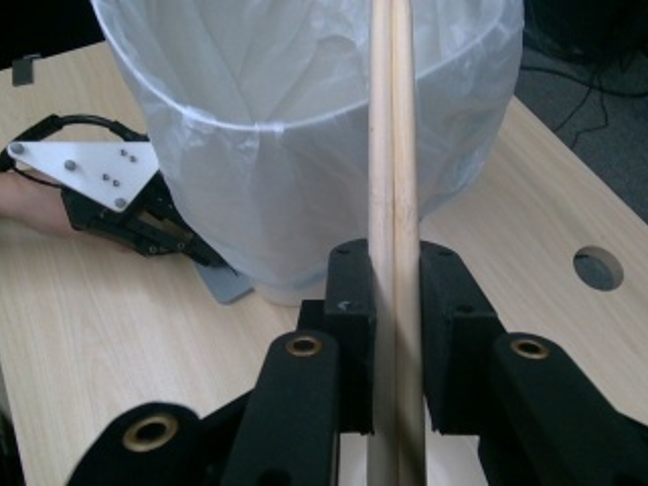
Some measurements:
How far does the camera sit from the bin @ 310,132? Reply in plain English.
The depth of the bin @ 310,132 is 18.6 centimetres.

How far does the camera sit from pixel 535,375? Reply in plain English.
Pixel 535,375 is at a depth of 6.0 centimetres.

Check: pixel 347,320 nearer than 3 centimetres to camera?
no

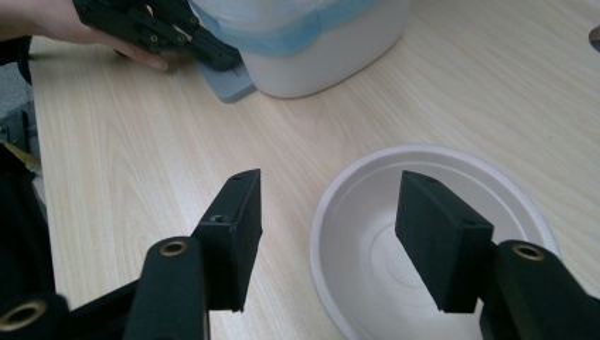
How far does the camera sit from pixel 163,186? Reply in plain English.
The depth of pixel 163,186 is 26.1 centimetres.

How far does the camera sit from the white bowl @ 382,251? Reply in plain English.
The white bowl @ 382,251 is at a depth of 21.3 centimetres.

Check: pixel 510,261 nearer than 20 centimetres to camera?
yes

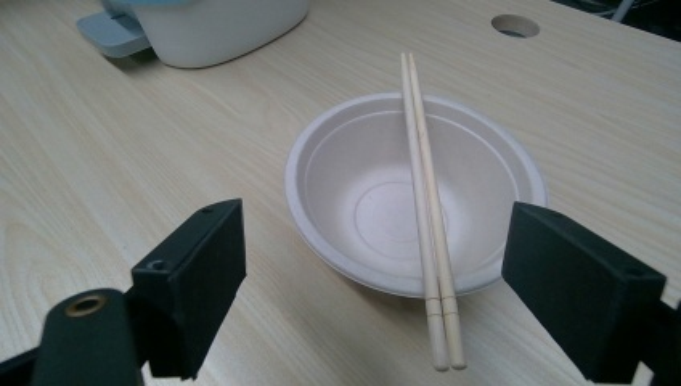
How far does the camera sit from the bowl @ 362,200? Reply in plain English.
The depth of the bowl @ 362,200 is 22.3 centimetres.

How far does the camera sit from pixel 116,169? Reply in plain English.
Pixel 116,169 is at a depth of 23.9 centimetres.

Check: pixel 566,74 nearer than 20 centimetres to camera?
no

